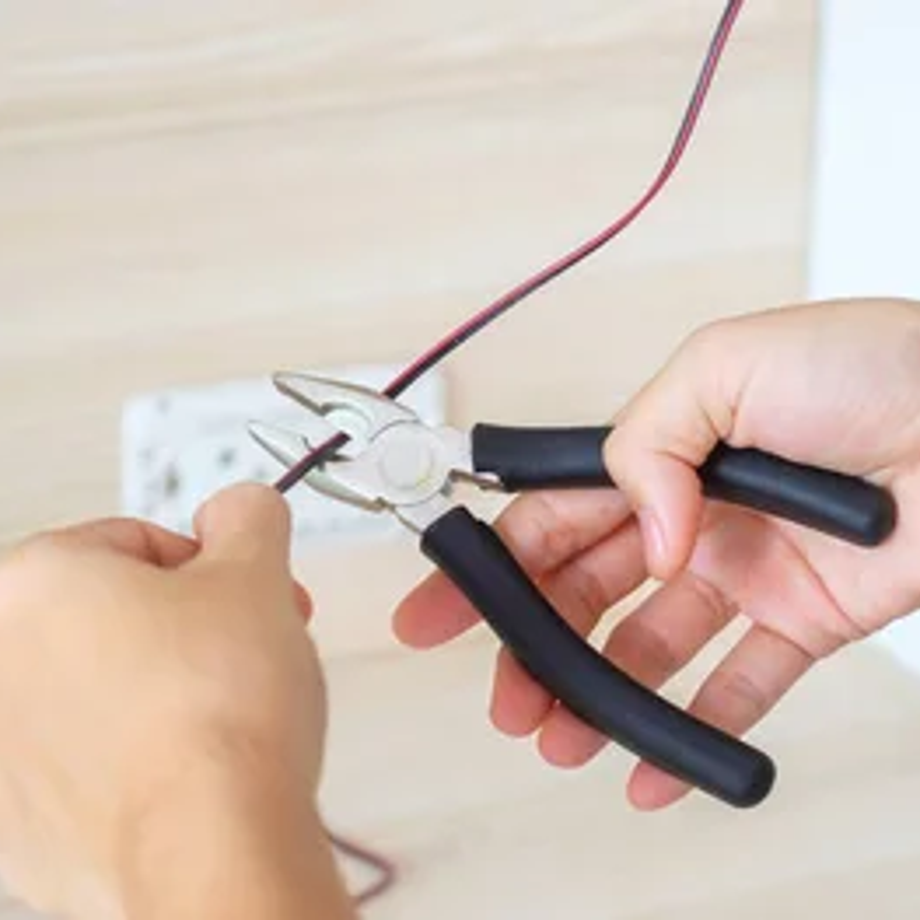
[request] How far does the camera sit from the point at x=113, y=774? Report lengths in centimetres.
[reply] 75.2 centimetres
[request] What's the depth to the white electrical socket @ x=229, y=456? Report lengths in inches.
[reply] 43.3 inches
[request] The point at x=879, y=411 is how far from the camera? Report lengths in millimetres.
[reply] 914 millimetres
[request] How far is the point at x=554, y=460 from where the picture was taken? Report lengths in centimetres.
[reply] 92.0 centimetres
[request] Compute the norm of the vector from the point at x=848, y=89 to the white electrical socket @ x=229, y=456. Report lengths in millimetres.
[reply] 268 millimetres
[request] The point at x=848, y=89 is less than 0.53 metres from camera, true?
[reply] No
